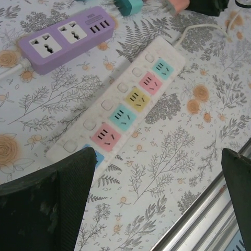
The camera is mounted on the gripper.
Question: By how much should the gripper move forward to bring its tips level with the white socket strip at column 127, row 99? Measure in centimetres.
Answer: 17.0cm

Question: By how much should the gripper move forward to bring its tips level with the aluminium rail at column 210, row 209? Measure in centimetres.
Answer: 4.5cm

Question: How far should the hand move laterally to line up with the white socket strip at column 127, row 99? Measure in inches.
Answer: left: 2.0in

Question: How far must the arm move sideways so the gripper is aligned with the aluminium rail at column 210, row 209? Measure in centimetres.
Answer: right: 10.0cm

